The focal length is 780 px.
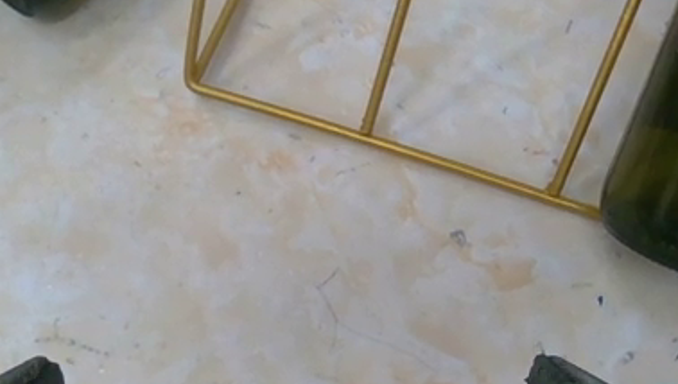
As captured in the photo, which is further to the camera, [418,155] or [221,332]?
[418,155]

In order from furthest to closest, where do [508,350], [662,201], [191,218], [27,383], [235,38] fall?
[235,38] > [191,218] > [508,350] > [662,201] > [27,383]

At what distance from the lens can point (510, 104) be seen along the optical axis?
0.36 m

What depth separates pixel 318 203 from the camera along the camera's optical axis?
34.2 cm

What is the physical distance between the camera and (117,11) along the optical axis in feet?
1.25

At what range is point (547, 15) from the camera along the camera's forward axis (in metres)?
0.38

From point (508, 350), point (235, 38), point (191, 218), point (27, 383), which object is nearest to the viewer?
point (27, 383)

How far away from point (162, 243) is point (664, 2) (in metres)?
0.26

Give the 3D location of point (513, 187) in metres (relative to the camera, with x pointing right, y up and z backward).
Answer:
(0.076, 0.001, -0.342)

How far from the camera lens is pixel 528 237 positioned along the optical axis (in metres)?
0.34

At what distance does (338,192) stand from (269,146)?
38 millimetres

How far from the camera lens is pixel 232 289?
0.33 metres

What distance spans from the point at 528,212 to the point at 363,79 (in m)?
0.10

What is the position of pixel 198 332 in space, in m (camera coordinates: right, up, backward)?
(-0.059, -0.059, -0.319)

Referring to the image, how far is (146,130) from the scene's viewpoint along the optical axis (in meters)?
0.36

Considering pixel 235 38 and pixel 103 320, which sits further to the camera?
pixel 235 38

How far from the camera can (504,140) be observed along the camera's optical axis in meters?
0.35

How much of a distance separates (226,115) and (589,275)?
0.17 meters

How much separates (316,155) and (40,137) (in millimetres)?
127

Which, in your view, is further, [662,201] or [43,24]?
[43,24]

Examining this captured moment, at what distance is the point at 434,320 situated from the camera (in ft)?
1.05

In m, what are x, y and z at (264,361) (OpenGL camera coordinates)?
(-0.031, -0.070, -0.315)
